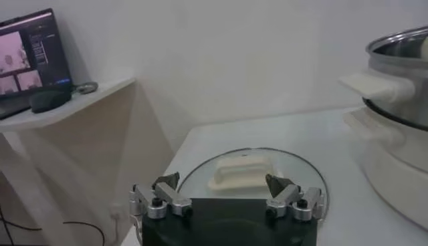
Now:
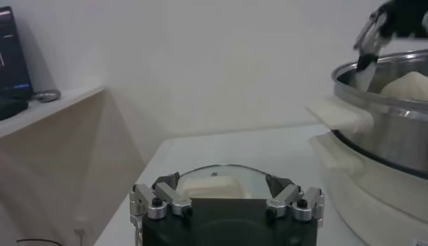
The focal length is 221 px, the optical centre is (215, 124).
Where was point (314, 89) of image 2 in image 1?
[343, 72]
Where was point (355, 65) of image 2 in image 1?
[392, 38]
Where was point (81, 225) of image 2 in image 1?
[116, 210]
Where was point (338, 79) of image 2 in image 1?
[373, 51]
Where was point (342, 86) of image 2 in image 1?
[377, 57]
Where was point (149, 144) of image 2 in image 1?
[178, 132]
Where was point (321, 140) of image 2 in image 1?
[355, 115]
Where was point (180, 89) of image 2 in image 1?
[207, 77]
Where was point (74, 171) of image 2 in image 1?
[109, 159]
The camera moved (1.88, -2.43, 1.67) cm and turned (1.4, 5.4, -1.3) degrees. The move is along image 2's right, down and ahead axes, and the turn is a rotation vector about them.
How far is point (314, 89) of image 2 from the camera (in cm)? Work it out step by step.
Same point in image 1: (343, 72)
Lens distortion: small
Corrected for the turn = (343, 72) rotated by (-1.4, -5.4, 1.3) degrees = (317, 83)
Disparity in y = 83 − 89 = -6 px, too small to triangulate
Depth by eye ≈ 62.3 cm
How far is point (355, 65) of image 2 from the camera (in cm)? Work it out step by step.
Same point in image 1: (392, 38)
Lens distortion: small
Corrected for the turn = (392, 38) rotated by (-1.4, -5.4, 1.3) degrees = (360, 53)
Disparity in y = 53 − 65 = -12 px
Pixels from centre = 53 − 124 = -71 px
Depth = (focal length × move down − pixels from centre × move ahead) / disparity = (221 × (-2.43) − (-71) × 1.67) / (-12) = (-537.03 − (-118.57)) / (-12) = -418.46 / (-12) = 34.9 cm
